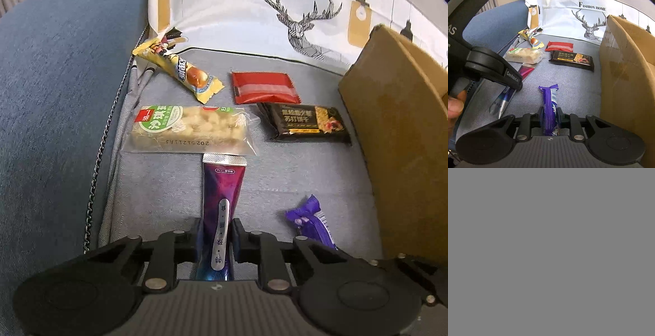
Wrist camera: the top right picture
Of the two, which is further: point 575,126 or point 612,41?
point 612,41

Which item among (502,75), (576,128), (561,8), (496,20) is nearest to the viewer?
(576,128)

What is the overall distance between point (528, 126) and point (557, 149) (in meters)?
0.033

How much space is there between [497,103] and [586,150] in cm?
18.1

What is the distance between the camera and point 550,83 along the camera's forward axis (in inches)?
8.21

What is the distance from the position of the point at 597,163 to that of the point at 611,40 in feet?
0.673

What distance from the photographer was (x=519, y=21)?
290 mm

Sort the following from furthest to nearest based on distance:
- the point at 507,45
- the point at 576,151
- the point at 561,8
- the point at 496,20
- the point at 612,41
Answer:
the point at 561,8, the point at 507,45, the point at 496,20, the point at 612,41, the point at 576,151

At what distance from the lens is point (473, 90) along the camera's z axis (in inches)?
7.19

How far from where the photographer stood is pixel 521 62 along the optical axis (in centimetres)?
24.7

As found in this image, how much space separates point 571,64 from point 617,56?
12.2 centimetres

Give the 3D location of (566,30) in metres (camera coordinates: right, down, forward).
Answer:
(0.070, -0.246, 0.364)

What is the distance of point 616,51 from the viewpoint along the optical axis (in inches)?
5.08

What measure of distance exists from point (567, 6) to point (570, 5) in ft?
0.058

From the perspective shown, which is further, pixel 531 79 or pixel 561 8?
pixel 561 8

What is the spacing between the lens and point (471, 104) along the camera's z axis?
171 millimetres

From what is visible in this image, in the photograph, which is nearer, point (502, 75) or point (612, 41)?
point (502, 75)

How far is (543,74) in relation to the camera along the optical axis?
226 millimetres

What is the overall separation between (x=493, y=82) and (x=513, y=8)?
28.3 cm

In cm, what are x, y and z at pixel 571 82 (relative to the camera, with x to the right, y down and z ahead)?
(4.7, -0.8, 20.8)

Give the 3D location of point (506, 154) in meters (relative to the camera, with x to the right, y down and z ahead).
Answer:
(-0.024, 0.037, 0.039)

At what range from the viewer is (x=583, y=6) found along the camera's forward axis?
1.028 ft

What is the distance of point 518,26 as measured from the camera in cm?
29.5
